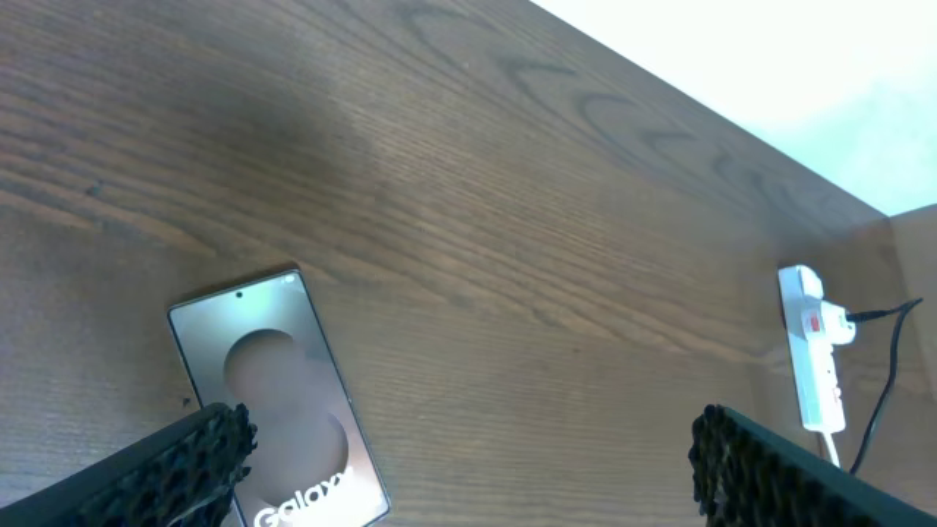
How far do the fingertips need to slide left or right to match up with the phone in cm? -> 12.5 left
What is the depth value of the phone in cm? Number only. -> 27.9
